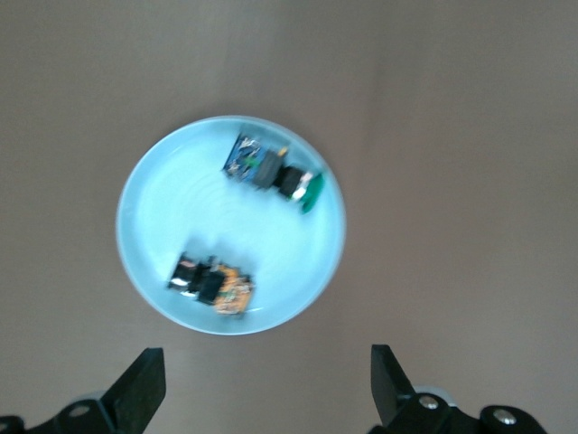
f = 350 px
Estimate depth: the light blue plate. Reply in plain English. Looks like 29.8 centimetres.
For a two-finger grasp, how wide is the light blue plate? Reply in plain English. Close to 18.7 centimetres.
